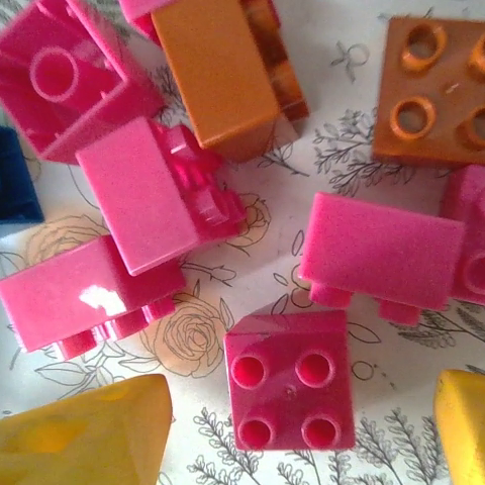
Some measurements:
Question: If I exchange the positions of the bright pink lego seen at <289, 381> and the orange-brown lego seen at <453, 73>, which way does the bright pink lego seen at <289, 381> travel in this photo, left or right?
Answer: right

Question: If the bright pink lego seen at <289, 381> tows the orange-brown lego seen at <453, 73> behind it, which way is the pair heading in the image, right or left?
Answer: left

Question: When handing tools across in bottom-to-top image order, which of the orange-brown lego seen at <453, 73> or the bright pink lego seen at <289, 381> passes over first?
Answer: the bright pink lego

